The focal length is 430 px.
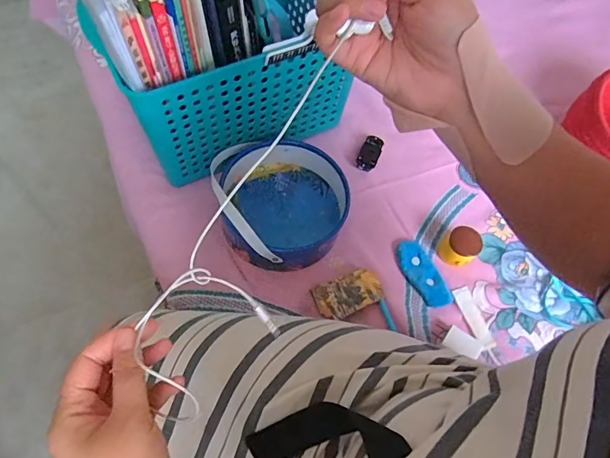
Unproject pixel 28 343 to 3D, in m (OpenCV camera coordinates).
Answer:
(-0.691, 0.286, 1.038)

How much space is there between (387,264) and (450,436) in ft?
1.14

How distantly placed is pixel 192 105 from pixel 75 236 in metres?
0.82

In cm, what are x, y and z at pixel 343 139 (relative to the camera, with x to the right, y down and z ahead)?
(6.3, -14.8, 71.9)

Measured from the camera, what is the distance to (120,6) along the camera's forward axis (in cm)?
39.6

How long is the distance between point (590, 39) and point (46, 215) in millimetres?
1339

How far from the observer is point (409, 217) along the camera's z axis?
674 mm

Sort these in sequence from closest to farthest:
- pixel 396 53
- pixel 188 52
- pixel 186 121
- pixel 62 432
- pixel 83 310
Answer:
pixel 62 432 → pixel 396 53 → pixel 188 52 → pixel 186 121 → pixel 83 310

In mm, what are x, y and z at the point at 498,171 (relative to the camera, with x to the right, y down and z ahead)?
(139, -42, 322)

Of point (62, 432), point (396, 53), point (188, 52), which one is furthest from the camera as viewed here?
point (188, 52)

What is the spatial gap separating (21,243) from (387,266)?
972 millimetres

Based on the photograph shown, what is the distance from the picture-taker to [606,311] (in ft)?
1.12

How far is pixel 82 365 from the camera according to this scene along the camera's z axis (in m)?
0.27

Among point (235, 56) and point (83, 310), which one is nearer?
point (235, 56)

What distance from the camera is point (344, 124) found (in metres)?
0.72

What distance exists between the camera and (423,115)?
0.31 meters

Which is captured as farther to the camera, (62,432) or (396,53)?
(396,53)

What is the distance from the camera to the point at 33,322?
3.457 ft

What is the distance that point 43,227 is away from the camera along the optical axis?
111.6 cm

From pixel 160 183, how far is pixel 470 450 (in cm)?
53.1

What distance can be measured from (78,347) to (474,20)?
3.765ft

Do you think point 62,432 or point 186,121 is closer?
point 62,432

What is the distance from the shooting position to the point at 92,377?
10.57 inches
